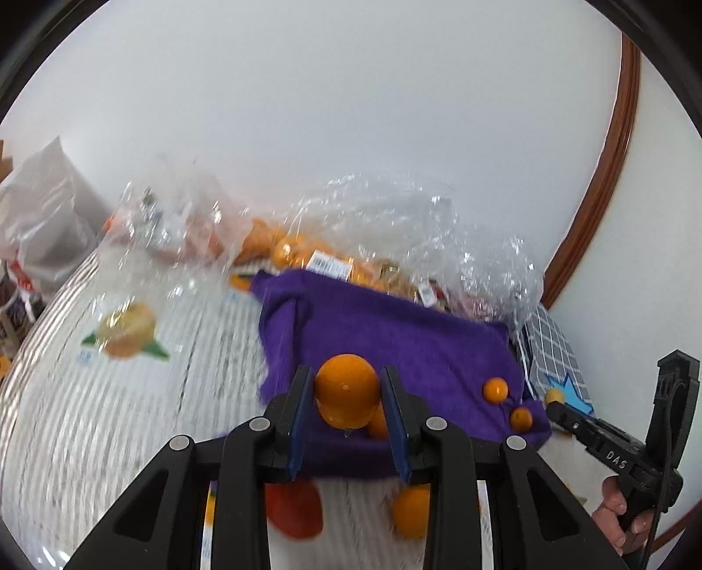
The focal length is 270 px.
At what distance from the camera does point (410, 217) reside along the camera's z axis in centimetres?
42.1

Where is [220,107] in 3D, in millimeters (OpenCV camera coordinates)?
(-190, -296, 294)

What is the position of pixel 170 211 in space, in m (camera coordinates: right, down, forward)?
(-0.190, -0.099, 0.234)

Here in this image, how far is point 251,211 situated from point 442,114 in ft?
1.189

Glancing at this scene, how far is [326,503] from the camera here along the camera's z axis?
15.0 cm

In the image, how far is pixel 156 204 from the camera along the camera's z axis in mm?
225

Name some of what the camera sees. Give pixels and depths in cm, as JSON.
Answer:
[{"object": "purple towel", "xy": [395, 333], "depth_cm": 34.0}]

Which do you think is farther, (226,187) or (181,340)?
(226,187)

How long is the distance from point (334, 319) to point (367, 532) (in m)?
0.225

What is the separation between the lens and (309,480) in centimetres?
15.9

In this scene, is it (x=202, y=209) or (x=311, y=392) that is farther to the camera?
(x=202, y=209)

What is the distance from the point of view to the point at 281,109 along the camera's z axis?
0.320 meters

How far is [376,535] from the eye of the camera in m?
0.138

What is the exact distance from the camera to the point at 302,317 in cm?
27.4

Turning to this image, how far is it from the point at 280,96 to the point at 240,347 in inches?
14.03

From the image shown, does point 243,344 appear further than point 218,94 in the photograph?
No

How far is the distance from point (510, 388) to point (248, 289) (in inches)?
14.47

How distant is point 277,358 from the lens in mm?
198
